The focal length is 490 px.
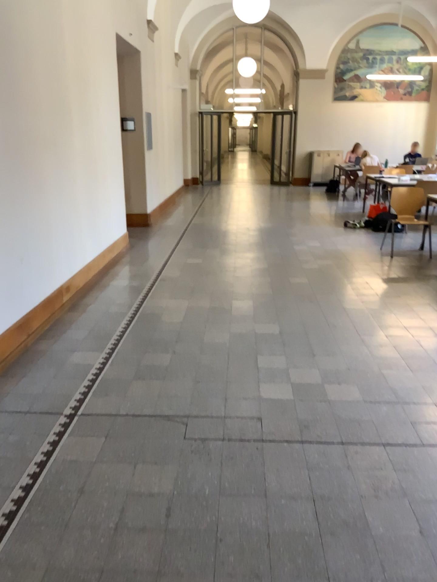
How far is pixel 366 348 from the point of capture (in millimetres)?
3572

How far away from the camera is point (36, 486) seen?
2146 mm

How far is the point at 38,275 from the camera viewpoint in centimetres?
376

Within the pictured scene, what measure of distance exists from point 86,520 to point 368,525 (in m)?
1.12

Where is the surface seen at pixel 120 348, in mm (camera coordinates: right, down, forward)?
(-704, 460, 3553)

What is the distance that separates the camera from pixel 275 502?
2061 mm

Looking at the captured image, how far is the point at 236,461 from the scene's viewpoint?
7.61 ft

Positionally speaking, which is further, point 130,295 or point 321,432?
point 130,295

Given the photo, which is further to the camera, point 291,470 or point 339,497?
point 291,470

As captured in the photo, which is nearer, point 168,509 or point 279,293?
point 168,509

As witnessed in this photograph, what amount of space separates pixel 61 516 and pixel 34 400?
1.00 m

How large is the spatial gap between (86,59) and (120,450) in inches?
163

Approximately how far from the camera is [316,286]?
16.2ft

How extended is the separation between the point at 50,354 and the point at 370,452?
2.22 meters

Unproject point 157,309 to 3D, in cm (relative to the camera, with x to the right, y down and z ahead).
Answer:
(-53, 22, 432)

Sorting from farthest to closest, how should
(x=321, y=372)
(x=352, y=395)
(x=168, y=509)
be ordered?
(x=321, y=372) > (x=352, y=395) > (x=168, y=509)

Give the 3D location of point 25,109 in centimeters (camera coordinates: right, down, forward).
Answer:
(-137, -125, 348)

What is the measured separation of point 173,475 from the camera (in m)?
2.22

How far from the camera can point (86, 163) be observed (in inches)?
196

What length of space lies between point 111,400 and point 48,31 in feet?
9.78

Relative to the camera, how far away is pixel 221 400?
287cm

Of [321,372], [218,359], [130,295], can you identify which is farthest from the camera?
[130,295]

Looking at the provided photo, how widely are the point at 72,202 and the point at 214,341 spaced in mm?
1946
